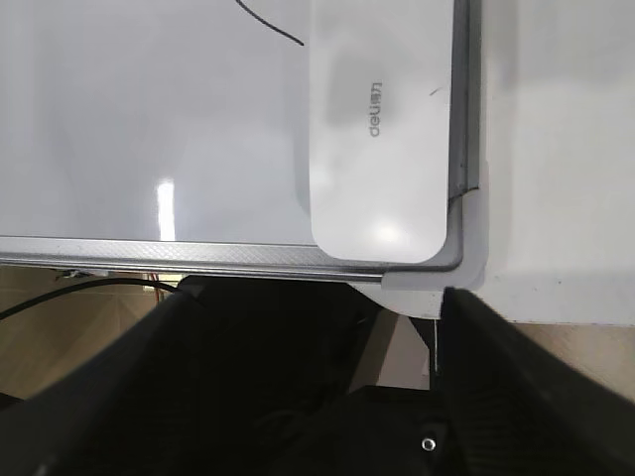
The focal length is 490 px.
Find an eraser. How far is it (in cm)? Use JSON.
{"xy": [383, 128], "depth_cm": 21.5}
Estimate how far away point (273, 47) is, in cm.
26.0
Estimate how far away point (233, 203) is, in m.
0.275
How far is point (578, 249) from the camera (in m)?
0.234
